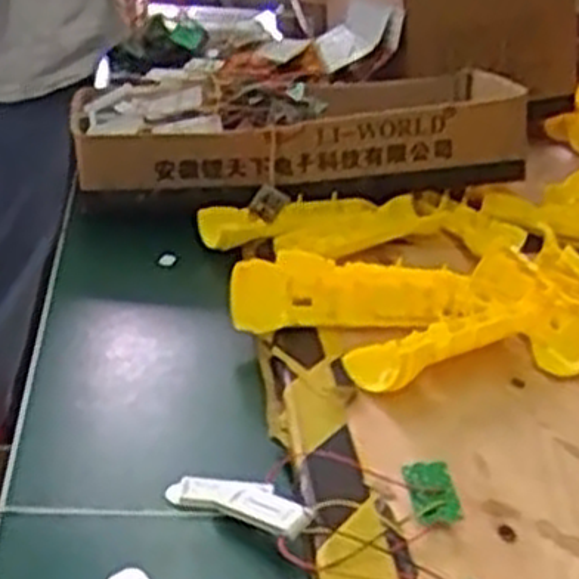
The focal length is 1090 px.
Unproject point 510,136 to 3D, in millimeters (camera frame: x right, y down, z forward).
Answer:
(195, -135, 978)

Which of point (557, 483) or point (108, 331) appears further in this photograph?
point (108, 331)

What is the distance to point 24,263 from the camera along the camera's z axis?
1240 millimetres

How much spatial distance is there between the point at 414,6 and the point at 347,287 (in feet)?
1.675

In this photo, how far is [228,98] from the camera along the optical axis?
1017mm

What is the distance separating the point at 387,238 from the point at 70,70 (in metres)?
0.449

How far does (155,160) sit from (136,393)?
0.301 m

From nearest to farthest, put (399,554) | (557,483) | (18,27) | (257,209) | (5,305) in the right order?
(399,554) < (557,483) < (257,209) < (18,27) < (5,305)

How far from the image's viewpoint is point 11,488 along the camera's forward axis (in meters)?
0.607

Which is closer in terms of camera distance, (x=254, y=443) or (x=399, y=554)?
(x=399, y=554)

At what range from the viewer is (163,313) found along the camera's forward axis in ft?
2.746

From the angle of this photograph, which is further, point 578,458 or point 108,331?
point 108,331

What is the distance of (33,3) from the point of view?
1.128 metres

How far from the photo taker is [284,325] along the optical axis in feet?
2.573

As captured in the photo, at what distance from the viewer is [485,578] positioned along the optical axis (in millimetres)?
546

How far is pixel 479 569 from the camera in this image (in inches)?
21.80

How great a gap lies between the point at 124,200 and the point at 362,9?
0.520 metres

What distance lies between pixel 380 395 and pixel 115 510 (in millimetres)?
196

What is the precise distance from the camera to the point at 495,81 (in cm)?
110.1

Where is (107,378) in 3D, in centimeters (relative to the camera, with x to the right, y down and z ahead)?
(-12.3, 6.0, 73.3)

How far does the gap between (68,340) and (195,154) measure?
0.252 metres

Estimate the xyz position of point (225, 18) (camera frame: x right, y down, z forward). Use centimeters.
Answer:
(-10.9, -45.8, 183.5)

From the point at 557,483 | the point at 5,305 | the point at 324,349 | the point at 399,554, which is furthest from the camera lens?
the point at 5,305
